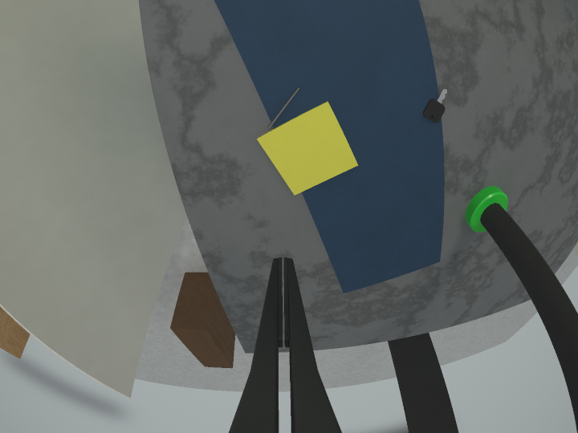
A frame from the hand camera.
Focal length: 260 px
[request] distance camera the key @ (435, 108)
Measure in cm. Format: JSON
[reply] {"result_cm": 26.7}
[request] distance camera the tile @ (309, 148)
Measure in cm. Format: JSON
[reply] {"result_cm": 30.2}
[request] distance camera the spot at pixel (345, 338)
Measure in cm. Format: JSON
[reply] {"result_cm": 64.4}
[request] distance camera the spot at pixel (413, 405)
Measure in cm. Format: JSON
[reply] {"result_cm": 93.8}
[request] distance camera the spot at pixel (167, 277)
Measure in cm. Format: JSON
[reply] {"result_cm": 161.8}
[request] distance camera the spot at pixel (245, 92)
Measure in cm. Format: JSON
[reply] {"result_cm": 25.9}
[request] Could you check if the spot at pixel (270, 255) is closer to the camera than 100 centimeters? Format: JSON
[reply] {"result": true}
